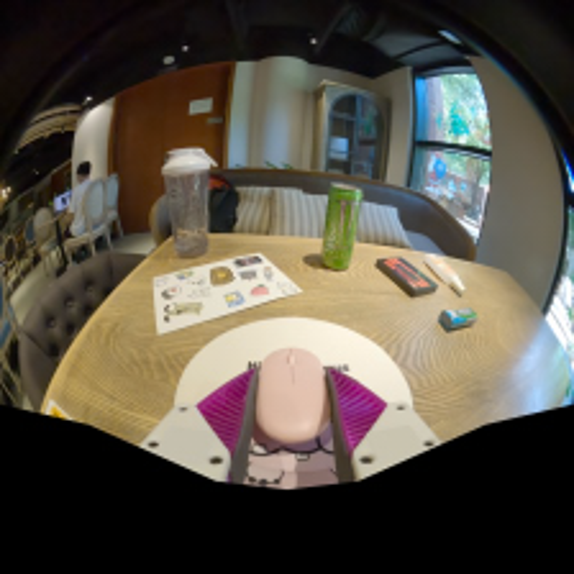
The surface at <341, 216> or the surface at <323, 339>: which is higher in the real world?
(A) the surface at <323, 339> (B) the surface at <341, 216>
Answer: (B) the surface at <341, 216>
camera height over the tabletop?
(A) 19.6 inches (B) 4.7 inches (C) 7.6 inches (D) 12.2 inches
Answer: (C) 7.6 inches
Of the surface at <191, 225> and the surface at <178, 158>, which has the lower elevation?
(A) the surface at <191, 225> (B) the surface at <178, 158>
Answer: (A) the surface at <191, 225>
